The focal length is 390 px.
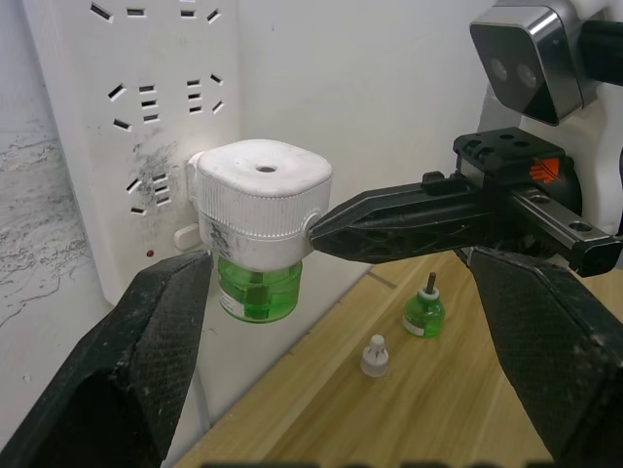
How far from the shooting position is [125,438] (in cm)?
6.1

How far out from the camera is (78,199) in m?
0.166

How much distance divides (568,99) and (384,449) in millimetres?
297

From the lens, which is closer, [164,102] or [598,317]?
[598,317]

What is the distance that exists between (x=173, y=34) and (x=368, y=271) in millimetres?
418

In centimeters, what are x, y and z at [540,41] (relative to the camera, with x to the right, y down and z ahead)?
(6.8, -5.4, 10.9)

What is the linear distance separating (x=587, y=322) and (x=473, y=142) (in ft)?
0.385

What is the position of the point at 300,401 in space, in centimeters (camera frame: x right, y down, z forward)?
(-0.5, 16.1, 35.6)

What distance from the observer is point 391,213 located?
14.8cm

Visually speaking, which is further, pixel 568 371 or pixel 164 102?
pixel 164 102

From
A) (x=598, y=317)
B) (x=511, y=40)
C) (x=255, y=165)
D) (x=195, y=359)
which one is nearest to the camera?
(x=598, y=317)

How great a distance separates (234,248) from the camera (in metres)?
0.160

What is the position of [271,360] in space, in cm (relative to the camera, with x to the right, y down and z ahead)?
(-3.7, 13.7, 40.1)

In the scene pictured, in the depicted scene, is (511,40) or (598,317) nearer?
(598,317)

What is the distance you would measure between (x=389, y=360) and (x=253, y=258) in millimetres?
290

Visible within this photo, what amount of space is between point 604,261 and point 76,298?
0.235 metres

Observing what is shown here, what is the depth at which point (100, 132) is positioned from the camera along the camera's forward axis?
16.0cm

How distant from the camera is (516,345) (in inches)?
3.20

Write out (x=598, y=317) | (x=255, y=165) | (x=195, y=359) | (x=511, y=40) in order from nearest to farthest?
1. (x=598, y=317)
2. (x=195, y=359)
3. (x=511, y=40)
4. (x=255, y=165)

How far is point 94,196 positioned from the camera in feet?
0.548

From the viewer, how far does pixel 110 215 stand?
177 mm

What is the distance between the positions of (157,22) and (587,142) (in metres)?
0.173

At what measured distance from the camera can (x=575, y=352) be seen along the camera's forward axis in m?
0.063
